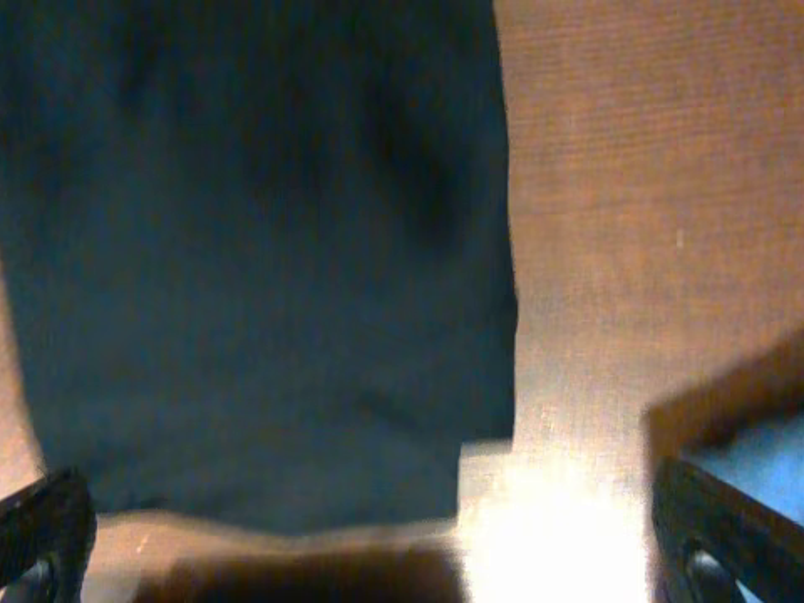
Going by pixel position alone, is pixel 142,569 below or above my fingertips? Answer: below
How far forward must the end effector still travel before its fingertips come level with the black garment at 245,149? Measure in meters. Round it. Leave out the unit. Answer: 0.11
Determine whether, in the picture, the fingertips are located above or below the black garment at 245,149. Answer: below
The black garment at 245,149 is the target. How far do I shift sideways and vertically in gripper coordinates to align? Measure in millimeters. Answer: left: 34 and up: 43
